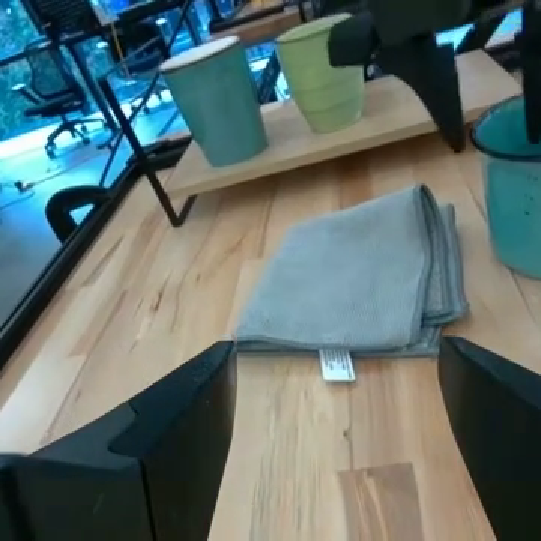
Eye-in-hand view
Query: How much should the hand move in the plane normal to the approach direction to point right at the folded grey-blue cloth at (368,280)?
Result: The gripper should go 0.047 m right and 0.072 m down.
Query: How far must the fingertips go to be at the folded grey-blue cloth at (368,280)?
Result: Something like 0.259 m.
